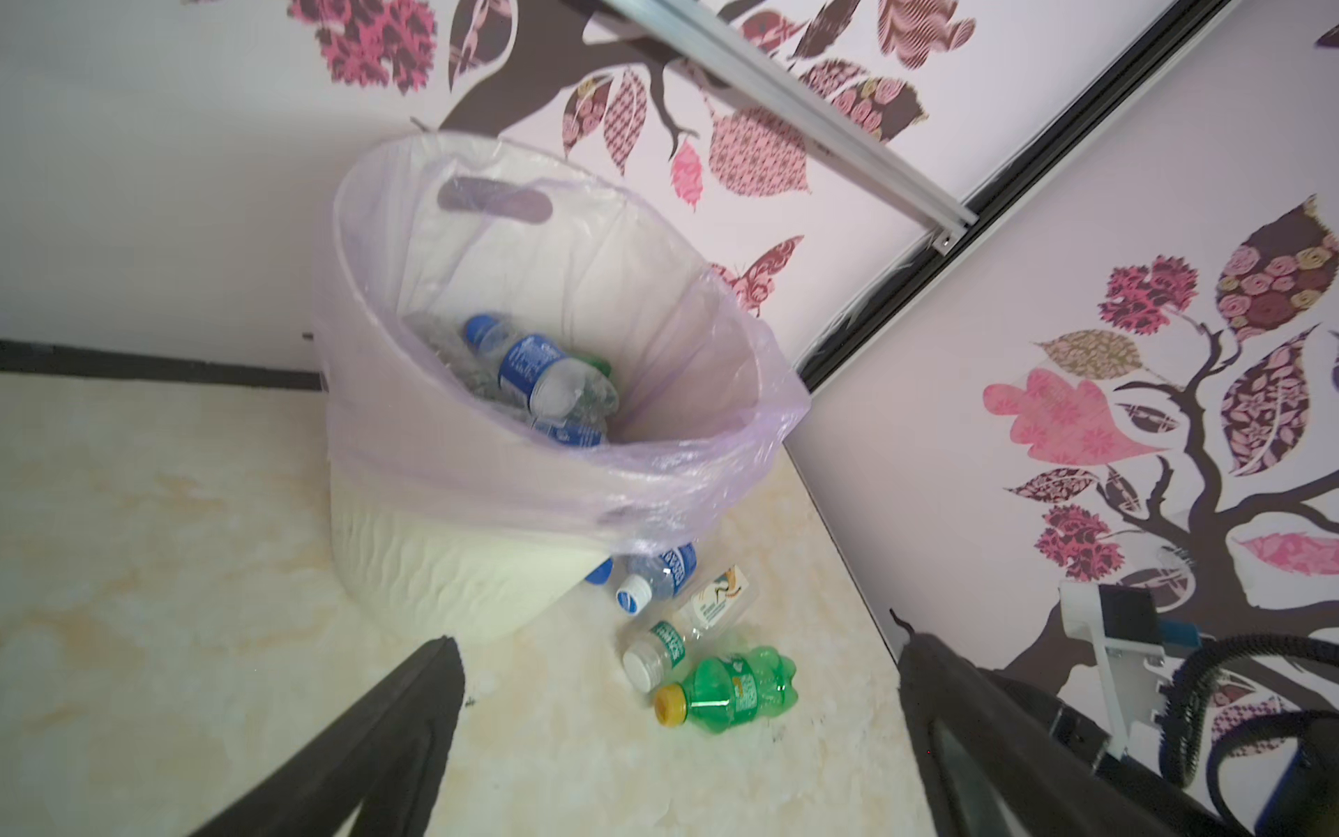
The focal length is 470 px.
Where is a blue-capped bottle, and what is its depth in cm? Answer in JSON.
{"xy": [657, 573], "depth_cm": 48.5}
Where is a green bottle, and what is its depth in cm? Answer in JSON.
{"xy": [736, 687], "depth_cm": 44.7}
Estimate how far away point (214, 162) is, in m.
0.339
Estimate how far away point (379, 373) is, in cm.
18.7
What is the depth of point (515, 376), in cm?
36.8
